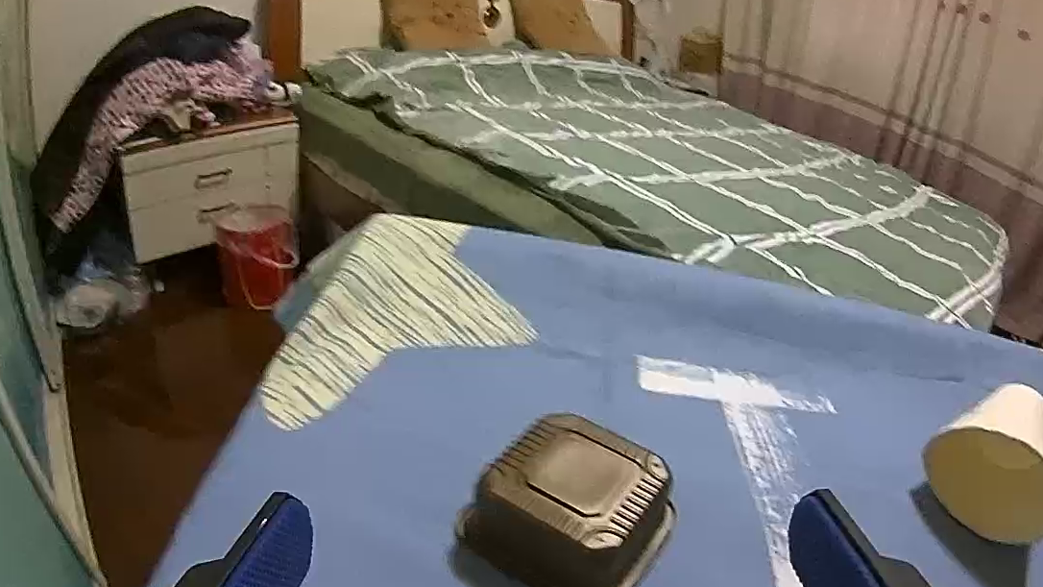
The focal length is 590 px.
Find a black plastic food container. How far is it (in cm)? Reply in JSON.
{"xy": [569, 509], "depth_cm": 19.3}
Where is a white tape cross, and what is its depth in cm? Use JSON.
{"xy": [751, 418], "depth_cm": 29.2}
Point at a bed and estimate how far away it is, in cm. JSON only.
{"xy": [645, 158], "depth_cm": 140.7}
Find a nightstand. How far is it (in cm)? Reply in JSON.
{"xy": [208, 183], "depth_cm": 152.0}
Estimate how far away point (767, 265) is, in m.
0.914
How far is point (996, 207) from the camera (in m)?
2.181
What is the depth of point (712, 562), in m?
0.213
